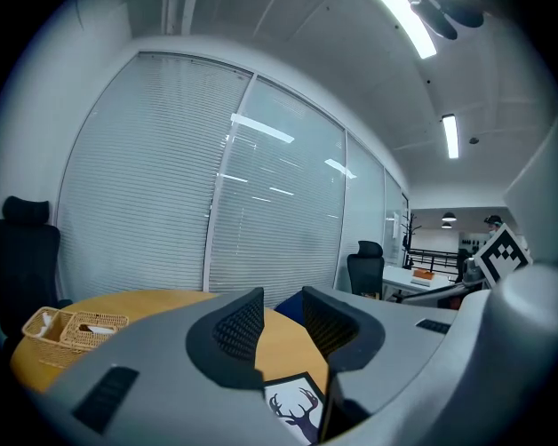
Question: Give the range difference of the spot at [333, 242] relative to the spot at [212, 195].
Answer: 445 millimeters

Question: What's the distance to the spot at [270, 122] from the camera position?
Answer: 803 millimeters

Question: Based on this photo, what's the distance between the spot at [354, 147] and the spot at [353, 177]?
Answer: 395 millimeters

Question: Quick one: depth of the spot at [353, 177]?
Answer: 1246 millimeters

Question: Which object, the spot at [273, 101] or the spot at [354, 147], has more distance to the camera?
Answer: the spot at [354, 147]

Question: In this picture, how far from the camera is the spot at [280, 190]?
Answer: 850 millimeters

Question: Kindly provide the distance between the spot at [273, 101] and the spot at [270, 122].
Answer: 216 millimeters

